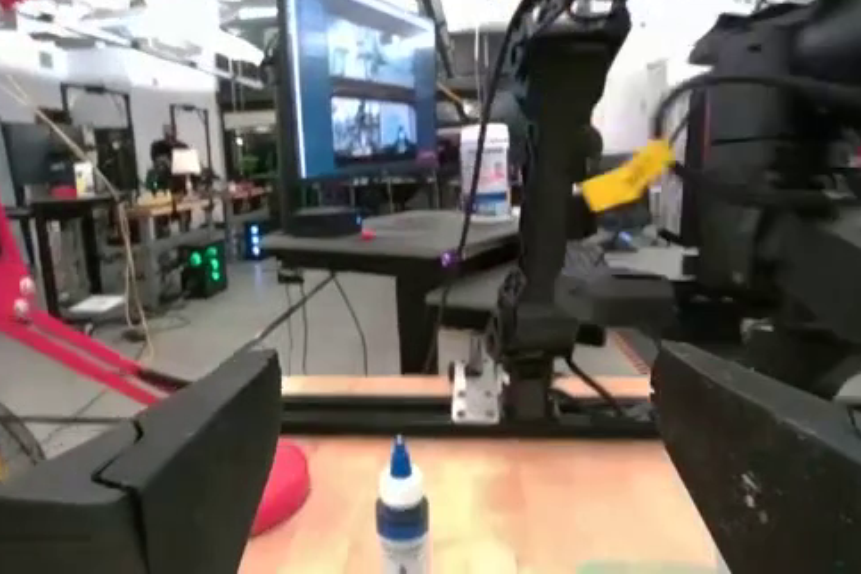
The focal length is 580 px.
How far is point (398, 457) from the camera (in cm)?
37.1
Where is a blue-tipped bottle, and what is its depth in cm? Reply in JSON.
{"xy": [403, 507], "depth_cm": 36.8}
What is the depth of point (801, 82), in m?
0.216
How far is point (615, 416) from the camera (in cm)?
64.0
